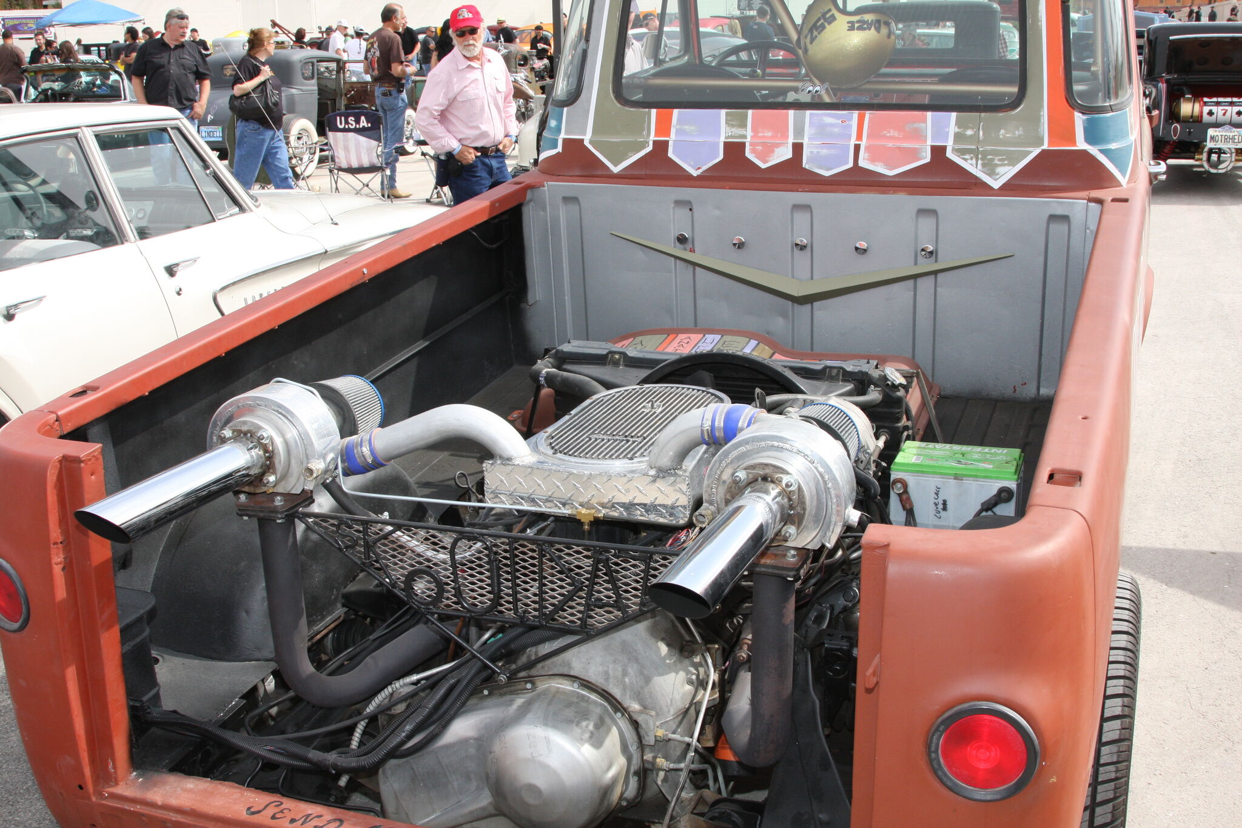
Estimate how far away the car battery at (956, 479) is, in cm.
246.3
